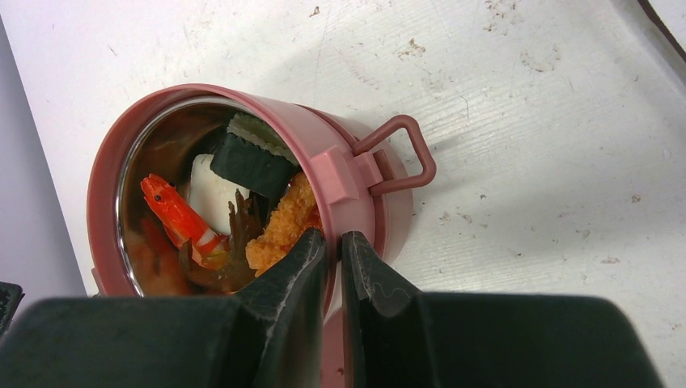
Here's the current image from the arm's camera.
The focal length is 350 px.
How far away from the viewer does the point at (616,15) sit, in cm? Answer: 22.4
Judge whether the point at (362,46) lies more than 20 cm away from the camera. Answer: yep
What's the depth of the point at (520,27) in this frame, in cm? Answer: 24.6
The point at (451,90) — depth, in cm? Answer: 26.8
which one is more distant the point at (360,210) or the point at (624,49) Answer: point at (624,49)
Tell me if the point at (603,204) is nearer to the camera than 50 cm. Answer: yep
